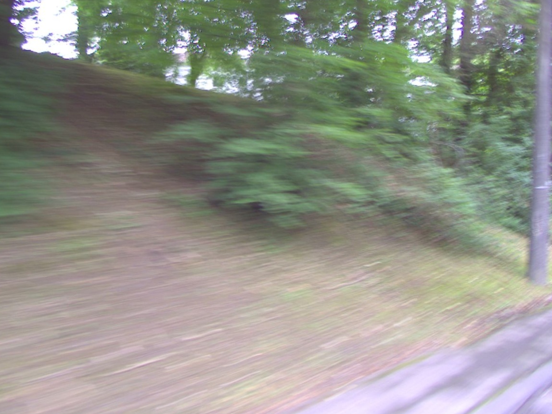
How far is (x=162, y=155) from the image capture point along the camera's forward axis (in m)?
7.05

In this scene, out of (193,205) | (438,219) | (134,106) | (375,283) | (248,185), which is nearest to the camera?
(193,205)

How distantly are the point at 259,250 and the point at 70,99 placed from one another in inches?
156

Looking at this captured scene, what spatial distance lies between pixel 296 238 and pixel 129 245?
9.02 feet

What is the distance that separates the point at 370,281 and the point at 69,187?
13.8 ft

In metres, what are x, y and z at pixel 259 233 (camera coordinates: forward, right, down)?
(6.37, -0.23, 0.34)

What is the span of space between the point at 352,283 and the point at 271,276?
127 centimetres

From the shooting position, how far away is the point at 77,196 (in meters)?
5.12

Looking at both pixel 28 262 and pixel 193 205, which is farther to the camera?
pixel 193 205

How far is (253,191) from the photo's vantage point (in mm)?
5638

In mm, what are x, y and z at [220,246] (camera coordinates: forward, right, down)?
(5822, -684, 464)

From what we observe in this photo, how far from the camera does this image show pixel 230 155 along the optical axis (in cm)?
693

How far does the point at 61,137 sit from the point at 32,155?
0.87 m

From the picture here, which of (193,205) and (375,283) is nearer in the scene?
(193,205)

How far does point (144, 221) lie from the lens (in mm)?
5269

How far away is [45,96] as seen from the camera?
6.34 m

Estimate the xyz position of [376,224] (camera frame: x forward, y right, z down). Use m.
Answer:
(8.97, 1.77, 0.30)

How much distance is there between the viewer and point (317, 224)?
772 cm

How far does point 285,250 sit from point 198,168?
196 cm

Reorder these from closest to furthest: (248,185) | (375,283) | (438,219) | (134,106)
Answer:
(248,185), (375,283), (134,106), (438,219)

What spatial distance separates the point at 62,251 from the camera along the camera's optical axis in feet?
14.2

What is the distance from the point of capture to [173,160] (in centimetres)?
715

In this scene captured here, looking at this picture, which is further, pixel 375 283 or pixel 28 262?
pixel 375 283
